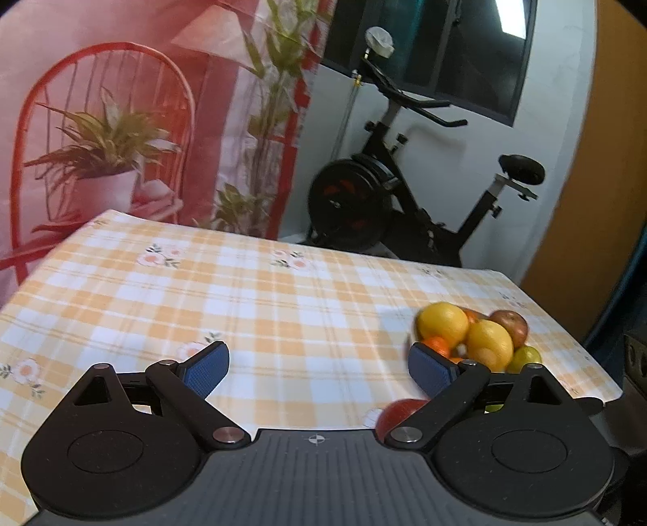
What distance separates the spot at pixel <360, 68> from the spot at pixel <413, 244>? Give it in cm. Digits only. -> 87
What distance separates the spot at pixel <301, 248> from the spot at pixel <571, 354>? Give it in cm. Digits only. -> 53
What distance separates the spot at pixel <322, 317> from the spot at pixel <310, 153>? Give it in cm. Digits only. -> 138
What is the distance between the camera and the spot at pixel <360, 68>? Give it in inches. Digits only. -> 45
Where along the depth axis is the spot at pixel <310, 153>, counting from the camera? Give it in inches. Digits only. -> 61
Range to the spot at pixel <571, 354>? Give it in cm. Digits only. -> 38
